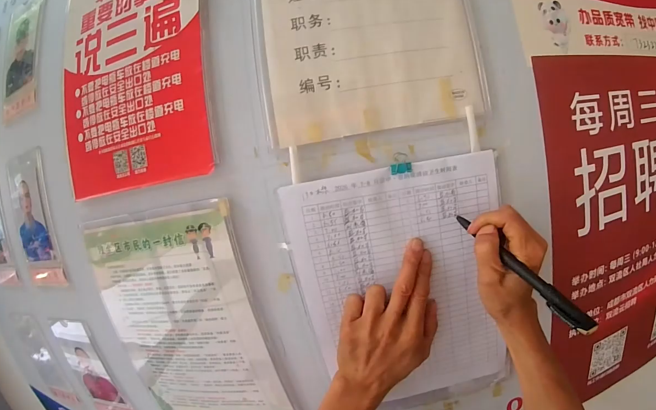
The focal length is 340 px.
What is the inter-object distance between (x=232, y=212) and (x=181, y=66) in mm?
157

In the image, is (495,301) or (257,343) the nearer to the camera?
(495,301)

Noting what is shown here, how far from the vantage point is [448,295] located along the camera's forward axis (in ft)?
1.09

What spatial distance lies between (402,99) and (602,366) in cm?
50.3

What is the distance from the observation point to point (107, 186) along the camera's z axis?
0.32m

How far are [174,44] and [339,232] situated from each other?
255mm

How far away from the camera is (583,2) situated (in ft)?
0.87

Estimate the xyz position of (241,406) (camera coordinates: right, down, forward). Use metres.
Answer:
(-0.124, 0.262, 0.372)

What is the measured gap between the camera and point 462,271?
0.33 metres

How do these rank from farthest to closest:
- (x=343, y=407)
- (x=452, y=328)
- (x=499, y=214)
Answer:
(x=452, y=328), (x=343, y=407), (x=499, y=214)

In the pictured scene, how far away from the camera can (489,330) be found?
33.6 cm

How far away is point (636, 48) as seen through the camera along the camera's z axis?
0.867ft

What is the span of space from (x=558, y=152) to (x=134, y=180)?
1.520 feet

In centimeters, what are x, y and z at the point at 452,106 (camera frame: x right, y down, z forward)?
(11.8, -9.4, 29.6)

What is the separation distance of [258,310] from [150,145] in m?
0.20

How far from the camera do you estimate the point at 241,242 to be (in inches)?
13.18

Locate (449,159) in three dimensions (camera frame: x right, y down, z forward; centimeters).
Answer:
(11.6, -4.4, 30.8)

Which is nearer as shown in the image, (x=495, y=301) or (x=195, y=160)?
(x=495, y=301)

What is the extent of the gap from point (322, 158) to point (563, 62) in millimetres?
291

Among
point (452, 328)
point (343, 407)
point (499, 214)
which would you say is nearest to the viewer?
point (499, 214)

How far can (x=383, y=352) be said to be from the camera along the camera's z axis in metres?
0.30

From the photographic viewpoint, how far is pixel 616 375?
350 millimetres

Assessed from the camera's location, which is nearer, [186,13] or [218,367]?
[186,13]
